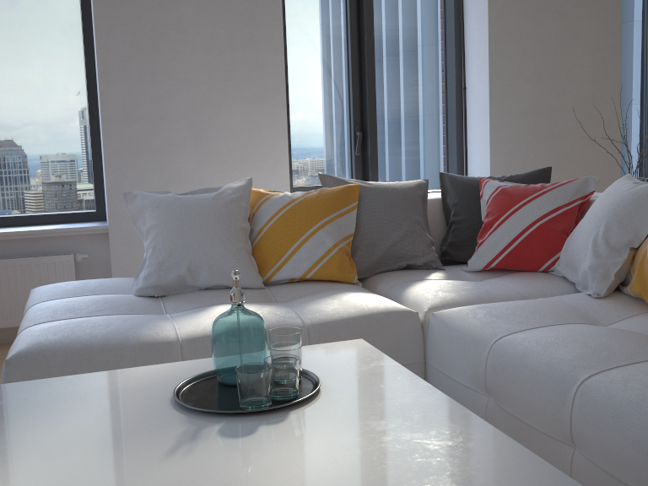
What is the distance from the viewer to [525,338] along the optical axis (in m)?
2.14

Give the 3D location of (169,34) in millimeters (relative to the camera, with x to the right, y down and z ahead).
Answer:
(-821, -1109, 3987)

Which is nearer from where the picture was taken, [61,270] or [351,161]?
[61,270]

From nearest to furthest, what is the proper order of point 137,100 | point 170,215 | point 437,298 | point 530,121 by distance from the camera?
point 437,298, point 170,215, point 137,100, point 530,121

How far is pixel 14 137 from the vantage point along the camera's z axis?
4.25 meters

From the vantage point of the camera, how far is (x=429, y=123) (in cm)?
501

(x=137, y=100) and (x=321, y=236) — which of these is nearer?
(x=321, y=236)

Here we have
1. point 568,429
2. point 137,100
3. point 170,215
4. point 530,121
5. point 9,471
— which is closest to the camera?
point 9,471

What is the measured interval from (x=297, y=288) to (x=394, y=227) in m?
0.54

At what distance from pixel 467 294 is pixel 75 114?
269 centimetres

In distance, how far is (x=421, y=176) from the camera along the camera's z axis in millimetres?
5031

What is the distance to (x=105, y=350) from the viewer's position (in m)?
2.29

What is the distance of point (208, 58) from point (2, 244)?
4.82ft

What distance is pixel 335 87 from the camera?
4.78 m

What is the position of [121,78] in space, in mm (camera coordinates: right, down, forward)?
(-1056, -859, 3943)

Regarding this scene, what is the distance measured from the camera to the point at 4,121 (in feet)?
13.9

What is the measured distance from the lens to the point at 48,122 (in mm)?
4295

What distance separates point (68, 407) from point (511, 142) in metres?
3.64

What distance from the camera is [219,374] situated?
174 centimetres

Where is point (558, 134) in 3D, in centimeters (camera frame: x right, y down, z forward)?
(152, -70, 478)

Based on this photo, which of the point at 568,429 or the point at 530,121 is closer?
the point at 568,429

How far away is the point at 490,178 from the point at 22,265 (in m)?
2.43

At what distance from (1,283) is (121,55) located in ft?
4.38
